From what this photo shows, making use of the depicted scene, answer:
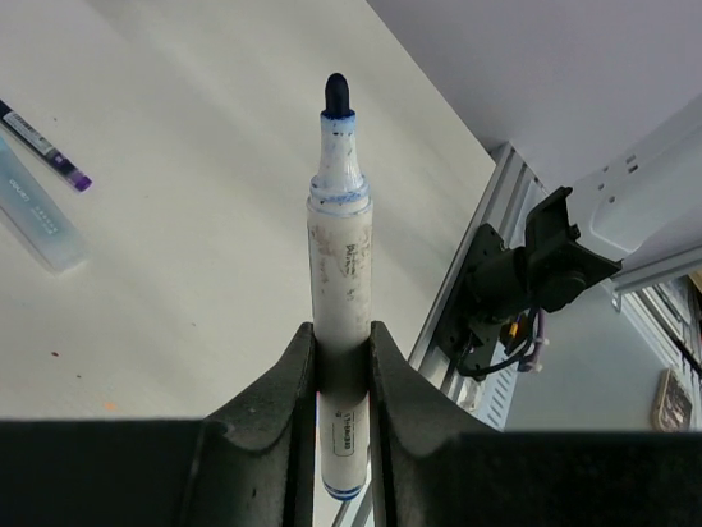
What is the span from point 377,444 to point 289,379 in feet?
0.072

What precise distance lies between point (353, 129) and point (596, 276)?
39.5 centimetres

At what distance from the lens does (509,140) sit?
0.749 meters

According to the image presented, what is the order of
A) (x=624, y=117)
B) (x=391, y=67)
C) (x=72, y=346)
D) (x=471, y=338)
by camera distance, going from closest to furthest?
(x=72, y=346), (x=471, y=338), (x=391, y=67), (x=624, y=117)

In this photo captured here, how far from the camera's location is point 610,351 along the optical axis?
0.709m

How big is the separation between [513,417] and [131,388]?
376 mm

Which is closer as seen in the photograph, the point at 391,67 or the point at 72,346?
the point at 72,346

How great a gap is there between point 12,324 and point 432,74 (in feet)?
2.085

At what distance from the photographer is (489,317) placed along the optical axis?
52.0cm

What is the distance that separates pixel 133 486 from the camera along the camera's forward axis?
3.2 cm

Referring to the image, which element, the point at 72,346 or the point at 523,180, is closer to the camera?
the point at 72,346

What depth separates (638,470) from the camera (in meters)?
0.033

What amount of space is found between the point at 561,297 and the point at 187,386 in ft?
1.077

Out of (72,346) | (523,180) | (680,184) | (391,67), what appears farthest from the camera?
(523,180)

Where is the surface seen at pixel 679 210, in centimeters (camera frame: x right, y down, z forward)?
(24.5, -4.0, 37.3)

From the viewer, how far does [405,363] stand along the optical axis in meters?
0.110

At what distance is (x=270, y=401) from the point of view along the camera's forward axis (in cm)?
8.9

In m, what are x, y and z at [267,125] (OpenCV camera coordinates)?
(-0.073, -0.121, 0.443)

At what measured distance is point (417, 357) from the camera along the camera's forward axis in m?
0.452

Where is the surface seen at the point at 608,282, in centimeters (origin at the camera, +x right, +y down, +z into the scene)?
(40.4, 2.9, 78.6)

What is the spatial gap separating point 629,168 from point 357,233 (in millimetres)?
347

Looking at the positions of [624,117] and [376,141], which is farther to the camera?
[624,117]

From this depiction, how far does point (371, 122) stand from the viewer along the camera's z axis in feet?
1.793
